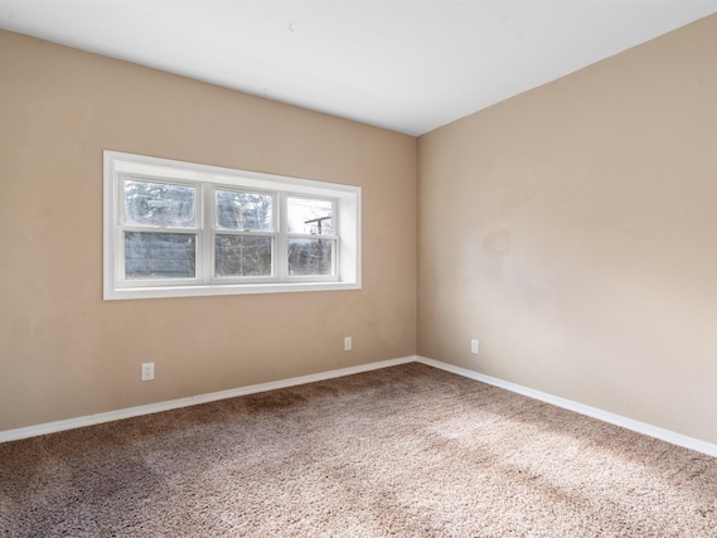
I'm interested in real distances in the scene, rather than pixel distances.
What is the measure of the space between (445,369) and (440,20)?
2966mm

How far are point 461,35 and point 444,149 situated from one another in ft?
5.08

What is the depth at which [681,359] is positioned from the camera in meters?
2.28

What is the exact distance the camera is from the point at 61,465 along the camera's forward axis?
6.86 feet

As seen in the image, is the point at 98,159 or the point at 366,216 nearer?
the point at 98,159

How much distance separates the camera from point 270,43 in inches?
98.1

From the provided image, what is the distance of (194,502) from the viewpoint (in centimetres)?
178

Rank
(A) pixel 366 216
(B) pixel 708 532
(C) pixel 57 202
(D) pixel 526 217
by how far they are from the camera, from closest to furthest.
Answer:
(B) pixel 708 532
(C) pixel 57 202
(D) pixel 526 217
(A) pixel 366 216

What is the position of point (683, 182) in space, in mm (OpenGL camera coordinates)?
(1918, 512, -2255)

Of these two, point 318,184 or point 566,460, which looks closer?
point 566,460

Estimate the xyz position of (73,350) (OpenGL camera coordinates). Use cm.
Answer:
(-185, -53, -257)

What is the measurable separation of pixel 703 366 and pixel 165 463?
306 centimetres

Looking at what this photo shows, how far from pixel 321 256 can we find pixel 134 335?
1.79 meters

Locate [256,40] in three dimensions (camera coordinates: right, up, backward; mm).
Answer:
(-640, 1435, -2468)

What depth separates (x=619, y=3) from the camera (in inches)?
81.5

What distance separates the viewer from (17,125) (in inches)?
94.5

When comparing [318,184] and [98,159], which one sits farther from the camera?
[318,184]

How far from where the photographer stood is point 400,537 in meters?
1.54

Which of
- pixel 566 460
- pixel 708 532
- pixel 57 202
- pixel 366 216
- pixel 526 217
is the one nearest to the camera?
pixel 708 532

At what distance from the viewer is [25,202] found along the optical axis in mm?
2422

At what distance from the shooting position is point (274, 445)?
2.33m

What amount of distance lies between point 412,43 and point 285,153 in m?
1.41

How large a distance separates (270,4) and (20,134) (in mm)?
1710
